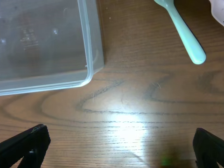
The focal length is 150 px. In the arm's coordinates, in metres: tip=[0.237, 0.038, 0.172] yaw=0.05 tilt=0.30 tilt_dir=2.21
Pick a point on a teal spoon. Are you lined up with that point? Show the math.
Teal spoon: pixel (183, 30)
Where the gripper would land: (136, 84)
Offset right in the image ~ 0.072 m
Offset up in the image ~ 0.092 m
Image right, in the arm's axes = (cos(yaw), sin(yaw)) = (cos(0.05), sin(0.05)) = (0.999, 0.050)
Image up, in the arm's axes = (-sin(yaw), cos(yaw)) = (-0.050, 0.999)
Move = offset right * image right + offset up * image up = 0.072 * (0.999, 0.050) + 0.092 * (-0.050, 0.999) = (0.067, 0.096) m
Goal = tip + move = (0.237, 0.038) + (0.067, 0.096) = (0.304, 0.134) m
Distance to move = sqrt(0.067**2 + 0.096**2) = 0.117 m
Lined up (within 0.02 m)? 0.117 >= 0.02, so no
